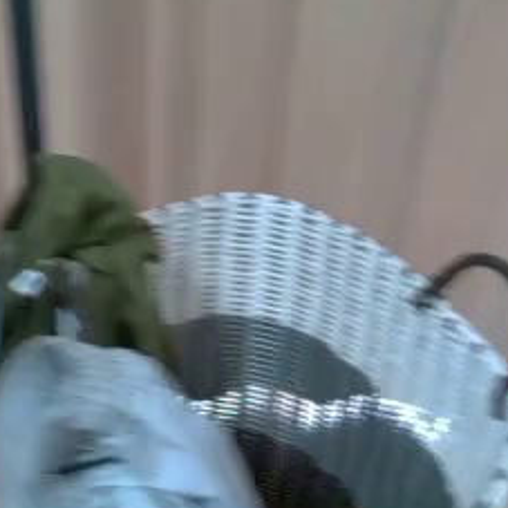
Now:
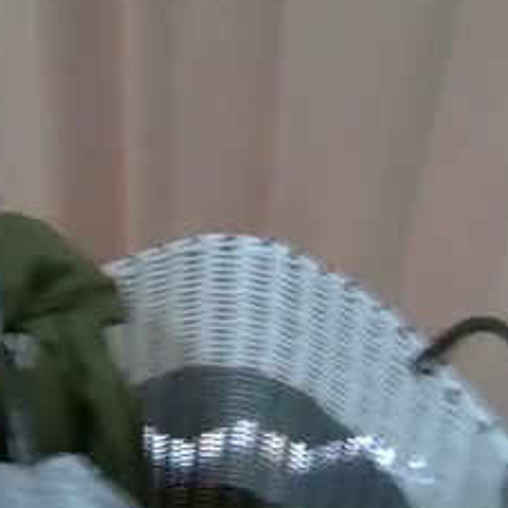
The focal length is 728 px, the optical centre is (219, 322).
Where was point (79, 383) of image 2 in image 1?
[124, 307]
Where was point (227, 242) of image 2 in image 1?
[247, 200]
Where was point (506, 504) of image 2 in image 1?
[494, 411]
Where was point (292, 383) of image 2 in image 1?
[307, 330]
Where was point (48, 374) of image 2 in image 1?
[98, 295]
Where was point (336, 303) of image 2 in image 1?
[348, 252]
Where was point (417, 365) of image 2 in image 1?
[419, 301]
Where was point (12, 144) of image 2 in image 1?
[49, 116]
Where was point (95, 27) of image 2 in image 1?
[128, 8]
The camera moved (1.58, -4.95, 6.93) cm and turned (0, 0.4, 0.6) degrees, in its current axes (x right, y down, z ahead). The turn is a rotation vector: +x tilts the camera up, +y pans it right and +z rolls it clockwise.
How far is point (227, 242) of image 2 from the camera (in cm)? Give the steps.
Match in image 1: (247, 200)
Lens distortion: small
Without the rotation = (247, 200) rotated by (0, -0.4, -0.6) degrees = (241, 200)
Disparity in y = 200 - 242 = -42 px
Pixels from centre = 200 - 322 = -122 px
Depth = (focal length * move down - pixels from centre * move ahead) / disparity = (728 * (-4.95) - (-122) * 6.93) / (-42) = (-3603.6 - (-845.46)) / (-42) = -2758.14 / (-42) = 65.7 cm
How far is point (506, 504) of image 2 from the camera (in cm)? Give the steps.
Match in image 1: (494, 411)
Lens distortion: small
Without the rotation = (494, 411) rotated by (0, -0.4, -0.6) degrees = (489, 408)
Disparity in y = 408 - 504 = -96 px
Pixels from centre = 408 - 322 = 86 px
Depth = (focal length * move down - pixels from centre * move ahead) / disparity = (728 * (-4.95) - 86 * 6.93) / (-96) = (-3603.6 - 595.98) / (-96) = -4199.58 / (-96) = 43.7 cm
